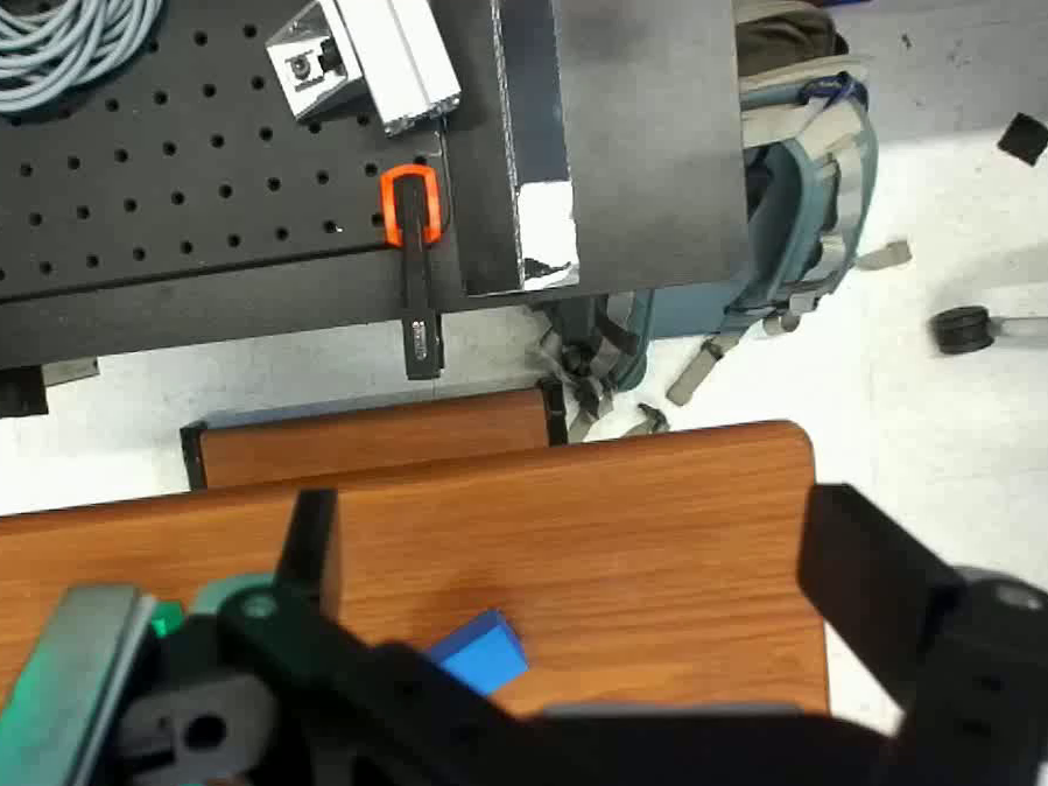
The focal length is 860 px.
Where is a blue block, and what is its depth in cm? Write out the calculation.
Position in the image: (480, 654)
Edge pixels: (460, 629), (499, 687)
Span in pixels = √((499 - 460)² + (687 - 629)²) = 70 px
Real span ≈ 3.6 cm
Distance = focal length · real span / span in pixels = 860 · 3.6 / 70 = 44.2 cm
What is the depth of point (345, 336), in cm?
116.9
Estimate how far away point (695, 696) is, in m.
0.479
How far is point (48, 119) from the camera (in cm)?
43.7
